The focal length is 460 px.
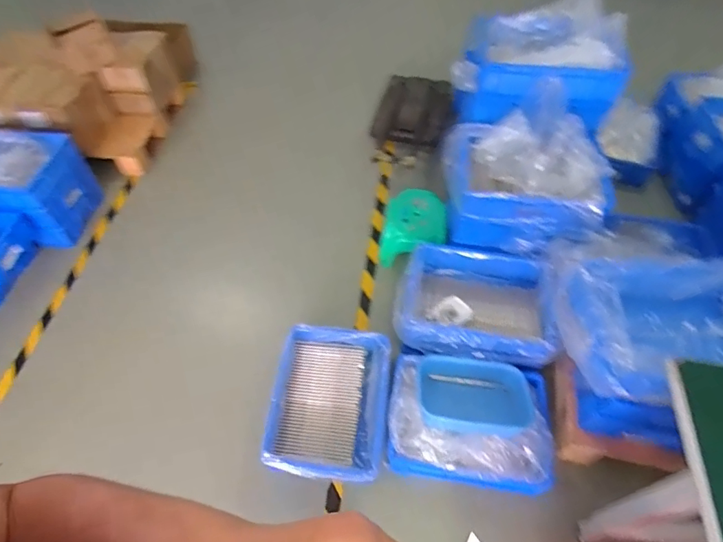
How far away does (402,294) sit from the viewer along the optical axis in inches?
54.38

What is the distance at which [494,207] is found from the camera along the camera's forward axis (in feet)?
4.311

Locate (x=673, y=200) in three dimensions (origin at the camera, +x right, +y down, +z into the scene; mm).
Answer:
(1136, -257, 1741)

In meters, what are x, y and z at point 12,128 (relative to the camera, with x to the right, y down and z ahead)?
(-1.022, -0.417, 1.296)

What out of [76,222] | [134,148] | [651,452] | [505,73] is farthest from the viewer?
[134,148]

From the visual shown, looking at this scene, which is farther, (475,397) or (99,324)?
(99,324)

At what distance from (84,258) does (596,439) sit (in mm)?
1544

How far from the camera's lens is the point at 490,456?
1144 millimetres

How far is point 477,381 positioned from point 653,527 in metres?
0.461

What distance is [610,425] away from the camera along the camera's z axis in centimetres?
113.2

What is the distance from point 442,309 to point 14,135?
134.2cm

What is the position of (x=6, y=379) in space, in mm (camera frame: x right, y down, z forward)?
(-977, 298, 1217)

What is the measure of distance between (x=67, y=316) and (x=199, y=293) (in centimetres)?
45.7

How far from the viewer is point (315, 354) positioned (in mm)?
1353

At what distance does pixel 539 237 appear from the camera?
1340 millimetres

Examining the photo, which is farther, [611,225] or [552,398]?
[611,225]

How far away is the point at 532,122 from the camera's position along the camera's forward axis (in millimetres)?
1298

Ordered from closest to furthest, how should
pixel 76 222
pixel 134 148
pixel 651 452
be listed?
pixel 651 452 < pixel 76 222 < pixel 134 148

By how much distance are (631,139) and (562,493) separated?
1.212 meters

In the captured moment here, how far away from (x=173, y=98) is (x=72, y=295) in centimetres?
81.8

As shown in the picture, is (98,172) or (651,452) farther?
(98,172)

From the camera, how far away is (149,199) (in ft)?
5.324

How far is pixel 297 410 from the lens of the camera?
128.7 cm
